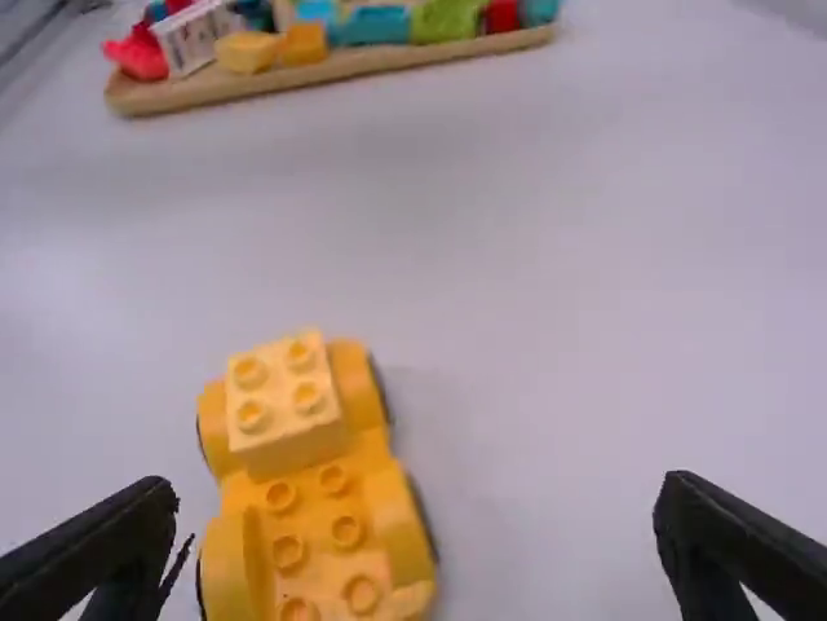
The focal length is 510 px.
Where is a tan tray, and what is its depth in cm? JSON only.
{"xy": [213, 84], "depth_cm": 40.8}
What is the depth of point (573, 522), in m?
0.155
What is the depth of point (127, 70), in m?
0.437
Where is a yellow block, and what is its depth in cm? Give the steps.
Pixel: (242, 52)
Edges: (216, 53), (278, 53)
Size in the image = 278 - 216 = 62 px
Actual size: about 5.2 cm
Depth = focal length * actual size / size in the image = 510 * 5.2 / 62 = 42.8 cm
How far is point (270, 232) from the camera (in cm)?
27.6
